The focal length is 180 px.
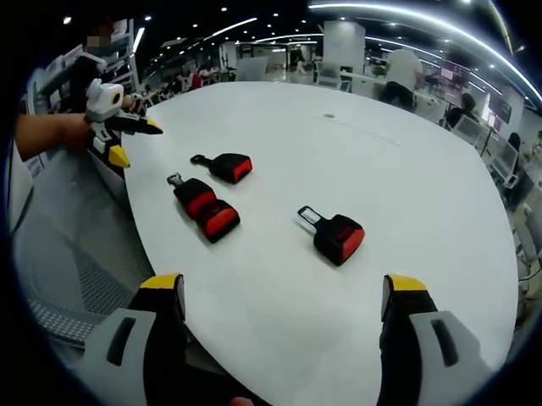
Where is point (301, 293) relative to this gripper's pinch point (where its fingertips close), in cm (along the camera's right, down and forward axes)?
(2.4, 3.6, 5.2)

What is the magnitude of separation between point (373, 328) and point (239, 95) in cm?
102.6

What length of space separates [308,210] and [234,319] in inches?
6.82

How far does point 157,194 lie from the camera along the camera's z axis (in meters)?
0.31

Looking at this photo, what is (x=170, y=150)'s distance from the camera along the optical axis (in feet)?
1.45

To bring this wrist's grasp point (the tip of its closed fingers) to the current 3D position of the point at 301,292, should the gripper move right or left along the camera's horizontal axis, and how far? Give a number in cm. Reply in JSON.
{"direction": "right", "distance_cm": 2.4}

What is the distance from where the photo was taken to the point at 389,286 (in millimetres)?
65

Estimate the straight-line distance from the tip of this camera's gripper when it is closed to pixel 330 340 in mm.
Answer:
91

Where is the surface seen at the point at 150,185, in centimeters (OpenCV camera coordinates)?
(-28.1, -4.1, 33.1)

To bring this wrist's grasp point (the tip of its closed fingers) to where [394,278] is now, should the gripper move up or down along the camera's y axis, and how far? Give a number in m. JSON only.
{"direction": "up", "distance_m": 0.025}

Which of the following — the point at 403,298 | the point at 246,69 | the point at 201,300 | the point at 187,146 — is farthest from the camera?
the point at 246,69

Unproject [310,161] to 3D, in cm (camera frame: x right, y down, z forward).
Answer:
(7.3, -9.1, 37.2)

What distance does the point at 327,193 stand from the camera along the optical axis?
0.30 m

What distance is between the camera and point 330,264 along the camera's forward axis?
0.20 m

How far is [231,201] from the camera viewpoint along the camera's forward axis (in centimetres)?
28.6

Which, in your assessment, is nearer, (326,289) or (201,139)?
(326,289)

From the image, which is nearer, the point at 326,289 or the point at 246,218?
the point at 326,289

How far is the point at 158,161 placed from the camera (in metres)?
0.41

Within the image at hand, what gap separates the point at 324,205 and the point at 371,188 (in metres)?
0.11

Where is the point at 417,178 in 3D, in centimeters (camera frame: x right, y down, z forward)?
(33.8, -6.0, 33.1)

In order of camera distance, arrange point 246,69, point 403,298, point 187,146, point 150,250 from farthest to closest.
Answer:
point 246,69, point 187,146, point 150,250, point 403,298

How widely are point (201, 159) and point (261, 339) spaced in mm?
361

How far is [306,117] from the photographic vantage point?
0.58 m

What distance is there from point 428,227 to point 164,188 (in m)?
0.51

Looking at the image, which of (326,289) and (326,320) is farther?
(326,289)

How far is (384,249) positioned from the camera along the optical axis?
8.20 inches

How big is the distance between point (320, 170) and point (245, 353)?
32.8cm
